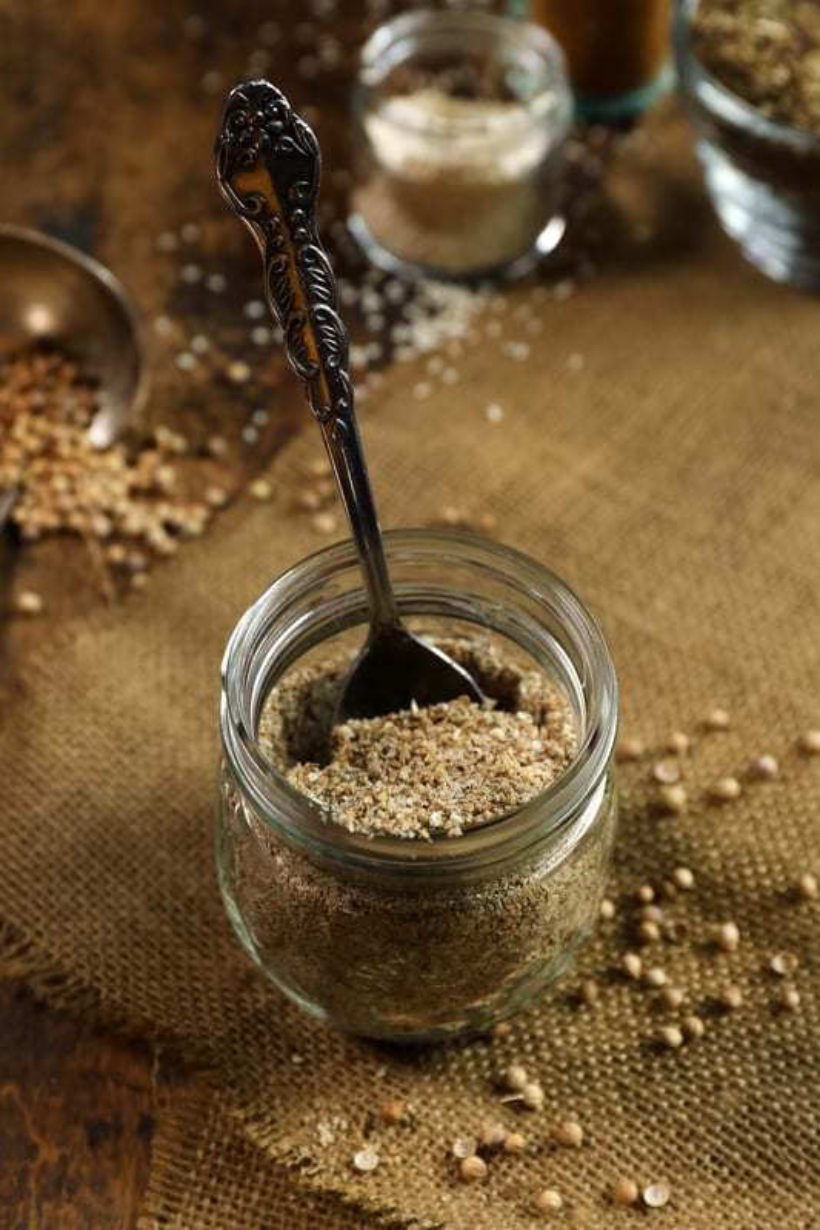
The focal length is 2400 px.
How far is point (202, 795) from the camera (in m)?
0.455
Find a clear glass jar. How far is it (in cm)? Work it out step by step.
Pixel: (406, 890)
Endpoints: (402, 1038), (439, 534)
Apparent size = √((439 - 402)² + (1038 - 534)²) = 505 px
Actual size ≈ 8.2 cm
Depth = focal length × actual size / apparent size = 2400 × 8.2 / 505 = 39.0 cm
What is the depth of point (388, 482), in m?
0.506
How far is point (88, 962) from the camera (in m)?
0.431
